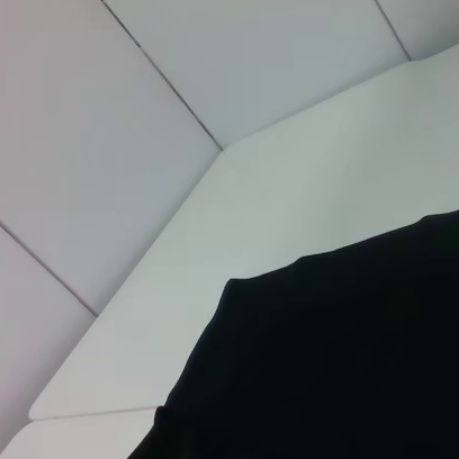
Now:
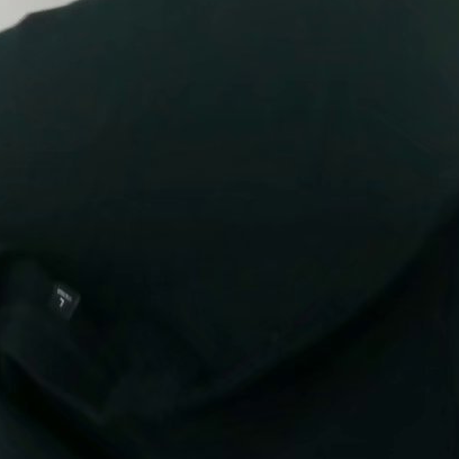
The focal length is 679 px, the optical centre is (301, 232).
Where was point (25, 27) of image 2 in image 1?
[298, 268]
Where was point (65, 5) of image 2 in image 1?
[333, 251]
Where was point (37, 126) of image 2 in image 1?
[310, 358]
